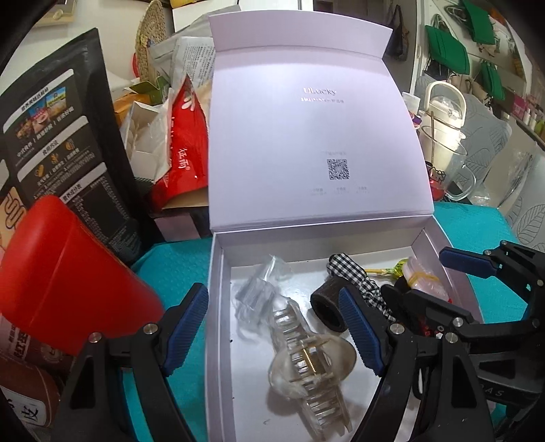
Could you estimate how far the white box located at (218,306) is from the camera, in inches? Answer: 5.7
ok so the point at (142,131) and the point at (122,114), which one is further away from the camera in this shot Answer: point at (122,114)
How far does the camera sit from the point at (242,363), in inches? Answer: 5.8
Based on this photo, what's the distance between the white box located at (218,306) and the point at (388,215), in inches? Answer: 6.4
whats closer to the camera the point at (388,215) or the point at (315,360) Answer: point at (315,360)
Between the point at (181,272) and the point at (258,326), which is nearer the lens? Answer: point at (258,326)
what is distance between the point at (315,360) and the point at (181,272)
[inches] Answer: 6.3
